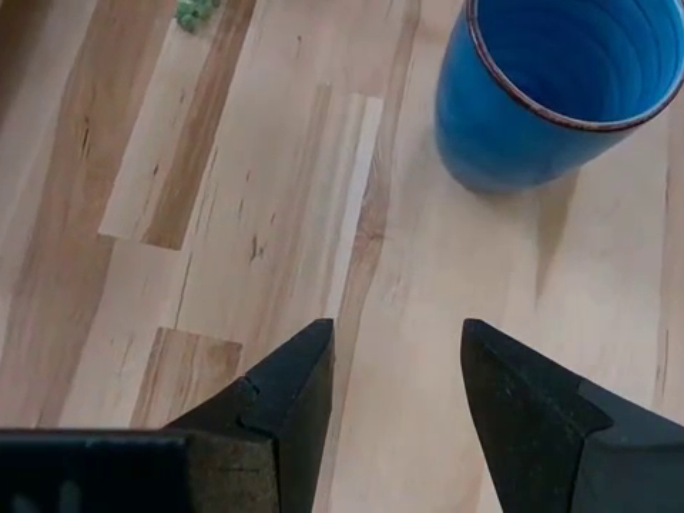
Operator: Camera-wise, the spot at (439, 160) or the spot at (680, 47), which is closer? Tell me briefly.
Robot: the spot at (680, 47)
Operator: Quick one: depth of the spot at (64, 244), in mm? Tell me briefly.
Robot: Maybe 243 millimetres.
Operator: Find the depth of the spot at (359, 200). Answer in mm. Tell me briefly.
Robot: 255 millimetres.
